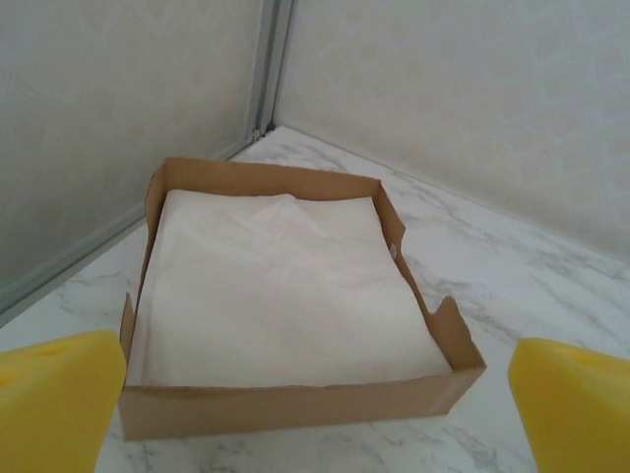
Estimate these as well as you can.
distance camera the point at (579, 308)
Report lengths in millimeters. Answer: 387 millimeters
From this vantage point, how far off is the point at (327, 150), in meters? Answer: 0.528 meters
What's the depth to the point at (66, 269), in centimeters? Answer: 32.5 centimeters
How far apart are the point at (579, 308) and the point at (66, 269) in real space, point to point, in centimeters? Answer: 48.6 centimeters
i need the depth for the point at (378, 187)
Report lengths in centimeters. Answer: 38.0 centimeters
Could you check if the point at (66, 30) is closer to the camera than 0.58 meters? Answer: Yes
